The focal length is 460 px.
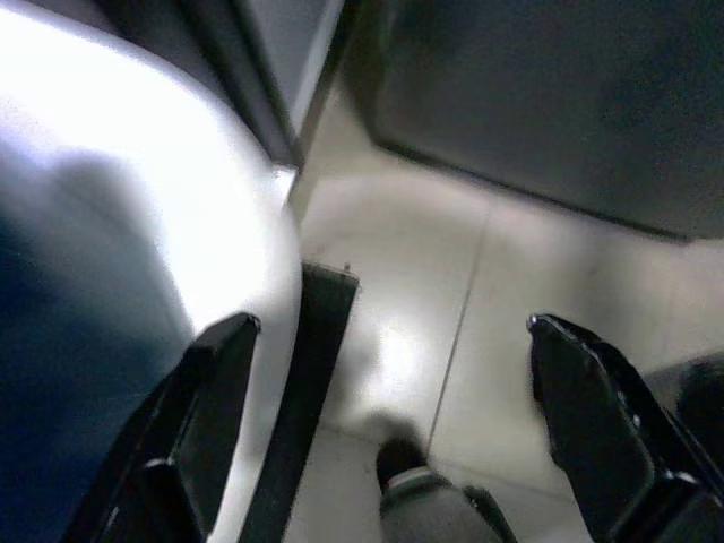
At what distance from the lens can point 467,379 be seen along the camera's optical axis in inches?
26.47

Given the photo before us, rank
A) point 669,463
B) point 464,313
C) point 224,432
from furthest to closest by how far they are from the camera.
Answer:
point 464,313, point 224,432, point 669,463

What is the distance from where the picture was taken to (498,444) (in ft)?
2.114

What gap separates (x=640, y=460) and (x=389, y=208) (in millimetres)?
657

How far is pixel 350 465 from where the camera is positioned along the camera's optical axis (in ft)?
2.093

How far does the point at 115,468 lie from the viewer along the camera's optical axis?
67mm

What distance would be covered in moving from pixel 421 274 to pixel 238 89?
36.0cm

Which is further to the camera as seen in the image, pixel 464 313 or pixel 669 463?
pixel 464 313

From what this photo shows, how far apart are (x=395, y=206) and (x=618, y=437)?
65.2 cm

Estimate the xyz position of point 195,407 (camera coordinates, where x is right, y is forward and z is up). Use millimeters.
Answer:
(-27, 75, -23)

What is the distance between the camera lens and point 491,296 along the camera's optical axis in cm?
68.9

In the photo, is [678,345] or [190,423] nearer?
[190,423]

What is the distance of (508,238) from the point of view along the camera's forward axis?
2.314 feet

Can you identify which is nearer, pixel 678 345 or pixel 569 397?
pixel 569 397

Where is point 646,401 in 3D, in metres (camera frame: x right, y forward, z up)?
(0.048, 0.077, -0.022)

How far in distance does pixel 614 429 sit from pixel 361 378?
60.1cm

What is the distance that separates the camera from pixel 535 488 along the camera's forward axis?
2.061ft

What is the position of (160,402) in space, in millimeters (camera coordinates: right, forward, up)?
(-33, 76, -22)

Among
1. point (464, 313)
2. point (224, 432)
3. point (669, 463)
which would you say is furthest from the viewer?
point (464, 313)

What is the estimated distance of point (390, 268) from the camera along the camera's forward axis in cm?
69.3

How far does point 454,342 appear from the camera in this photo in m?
0.676

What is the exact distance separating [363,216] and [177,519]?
0.653 meters

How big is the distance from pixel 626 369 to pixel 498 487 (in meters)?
0.628
